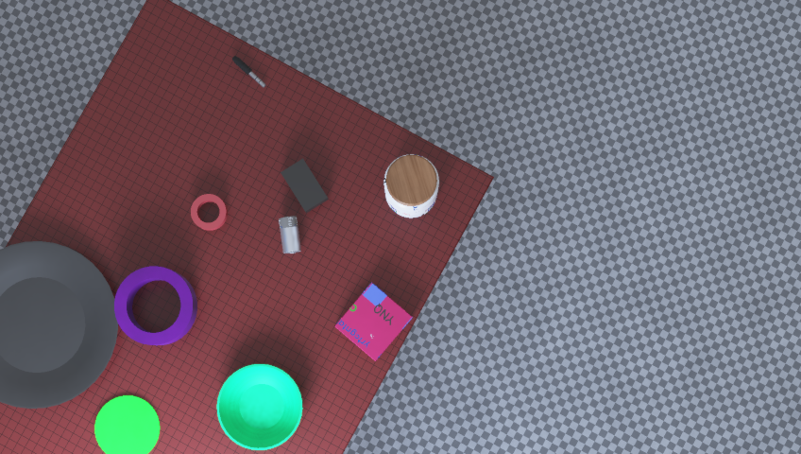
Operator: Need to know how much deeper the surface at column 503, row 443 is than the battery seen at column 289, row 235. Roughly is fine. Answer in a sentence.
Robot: Compared with the battery seen at column 289, row 235, the surface at column 503, row 443 is farther from the lens by 0.6 meters.
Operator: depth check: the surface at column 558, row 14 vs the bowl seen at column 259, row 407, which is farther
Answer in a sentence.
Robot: Of the surface at column 558, row 14 and the bowl seen at column 259, row 407, the one farther from the camera is the surface at column 558, row 14.
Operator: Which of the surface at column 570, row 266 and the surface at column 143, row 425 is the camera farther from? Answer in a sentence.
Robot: For the surface at column 570, row 266 versus the surface at column 143, row 425, the deeper object is the surface at column 570, row 266.
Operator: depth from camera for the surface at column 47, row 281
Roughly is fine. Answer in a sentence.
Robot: The distance from the camera to the surface at column 47, row 281 is 2.2 meters.
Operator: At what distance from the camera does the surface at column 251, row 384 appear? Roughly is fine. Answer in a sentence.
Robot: The surface at column 251, row 384 lies at roughly 2.2 meters from the camera.
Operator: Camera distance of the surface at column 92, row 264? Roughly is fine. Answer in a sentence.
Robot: In camera coordinates, the surface at column 92, row 264 has a depth of 2.2 meters.
